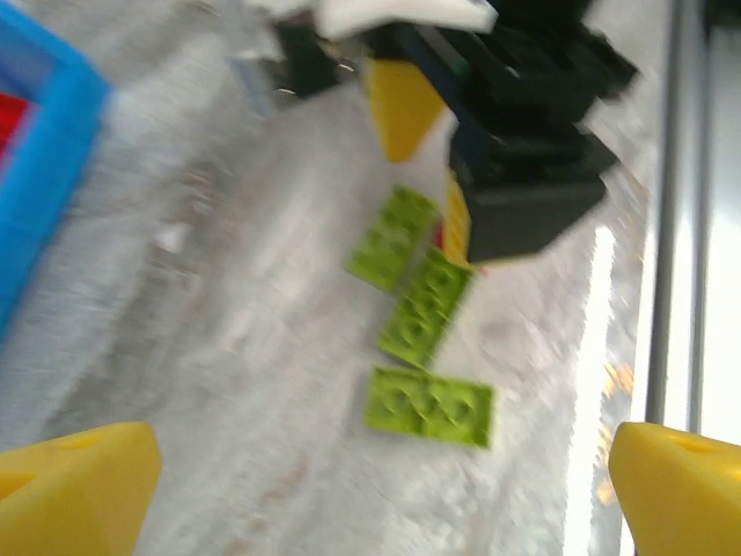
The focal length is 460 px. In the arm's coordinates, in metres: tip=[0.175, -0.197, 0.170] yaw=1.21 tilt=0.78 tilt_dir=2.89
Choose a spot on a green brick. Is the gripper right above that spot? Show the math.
Green brick: pixel (410, 402)
Going straight down, the gripper lands at: (414, 439)
Offset right in the image: about 0.000 m
Offset up in the image: about 0.018 m
Image right, in the arm's axes = (cos(yaw), sin(yaw)) = (cos(1.21), sin(1.21)) = (0.353, 0.936)
Image up, in the arm's axes = (-sin(yaw), cos(yaw)) = (-0.936, 0.353)
Move = offset right * image right + offset up * image up = 0.000 * (0.353, 0.936) + 0.018 * (-0.936, 0.353) = (-0.017, 0.006) m
New position = tip + move = (0.175, -0.197) + (-0.017, 0.006) = (0.158, -0.191) m
Distance to move = sqrt((-0.017)^2 + 0.006^2) = 0.018 m
Lined up (within 0.02 m)? 0.018 < 0.02, so yes
